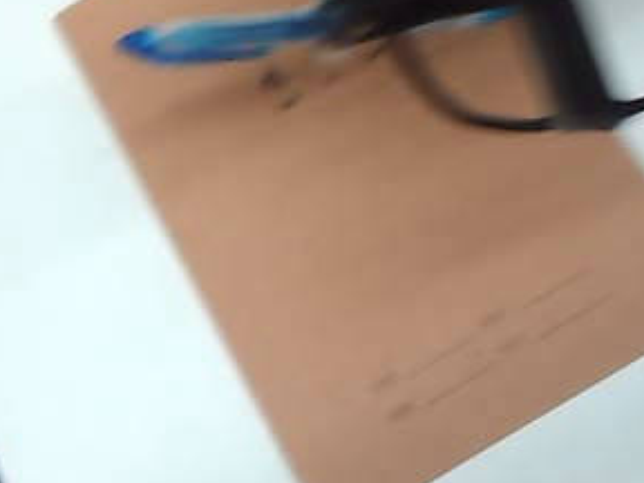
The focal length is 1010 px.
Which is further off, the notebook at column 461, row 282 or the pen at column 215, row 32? The notebook.
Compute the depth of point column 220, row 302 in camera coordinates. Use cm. 41.3 cm.
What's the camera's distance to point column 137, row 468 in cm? 40.3 cm.
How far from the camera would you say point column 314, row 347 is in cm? 40.6 cm.
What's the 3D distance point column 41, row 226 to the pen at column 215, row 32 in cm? 13.0 cm.
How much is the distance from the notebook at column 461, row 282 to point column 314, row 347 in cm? 6.4 cm.
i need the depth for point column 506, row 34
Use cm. 43.1 cm.
